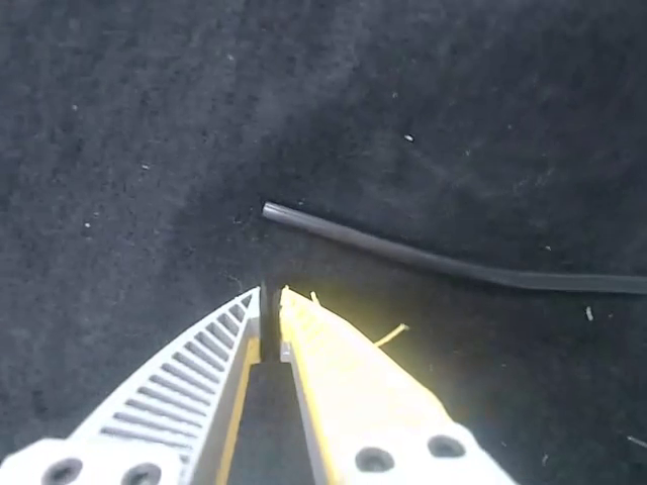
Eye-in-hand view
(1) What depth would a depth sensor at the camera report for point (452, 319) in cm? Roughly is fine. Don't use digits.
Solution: twelve centimetres
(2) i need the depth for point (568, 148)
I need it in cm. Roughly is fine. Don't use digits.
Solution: eleven centimetres
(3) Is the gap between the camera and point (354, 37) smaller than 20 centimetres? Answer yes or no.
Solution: yes
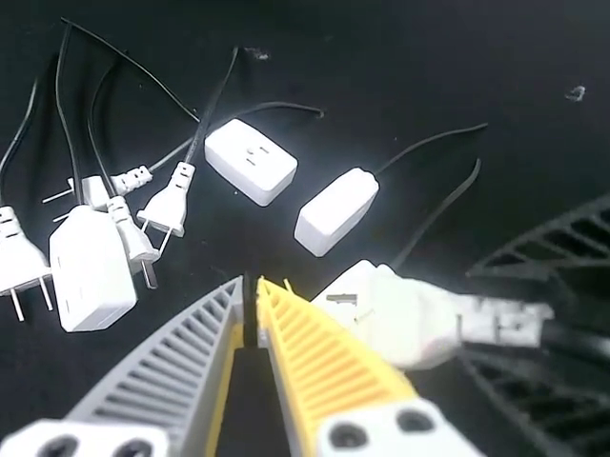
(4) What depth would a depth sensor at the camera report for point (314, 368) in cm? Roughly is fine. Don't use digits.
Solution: nine centimetres
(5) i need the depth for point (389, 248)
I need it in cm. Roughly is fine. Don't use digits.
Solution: twenty-five centimetres
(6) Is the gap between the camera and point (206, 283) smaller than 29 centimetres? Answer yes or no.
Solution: yes
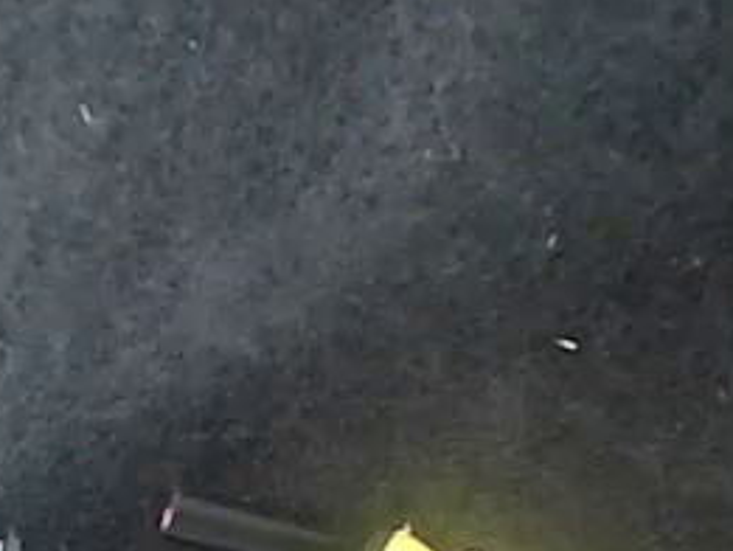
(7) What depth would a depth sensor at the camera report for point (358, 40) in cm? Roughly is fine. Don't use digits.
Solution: eleven centimetres
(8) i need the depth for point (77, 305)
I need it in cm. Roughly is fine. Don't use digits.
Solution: eleven centimetres
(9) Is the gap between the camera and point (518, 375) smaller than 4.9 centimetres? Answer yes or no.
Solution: no
